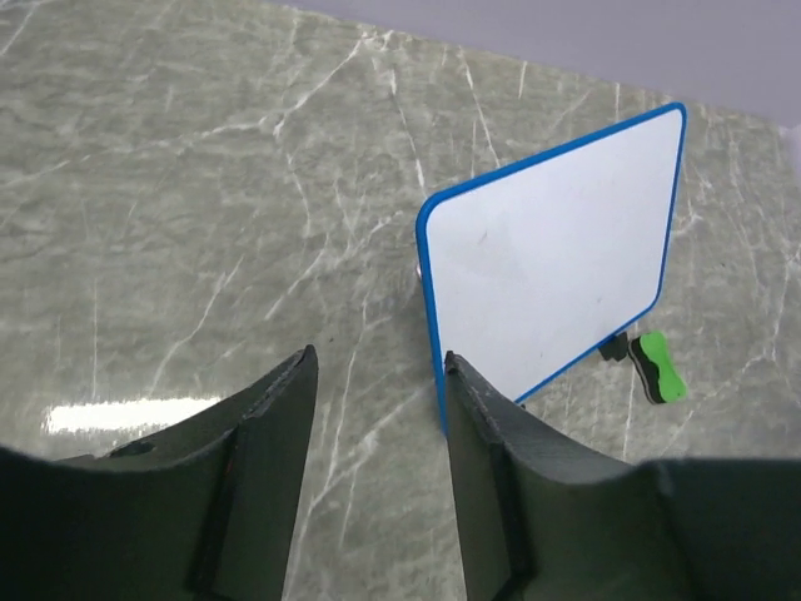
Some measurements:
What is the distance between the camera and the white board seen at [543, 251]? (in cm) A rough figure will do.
37cm
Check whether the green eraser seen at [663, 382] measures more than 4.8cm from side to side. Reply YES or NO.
NO
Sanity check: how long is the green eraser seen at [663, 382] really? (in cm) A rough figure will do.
7cm
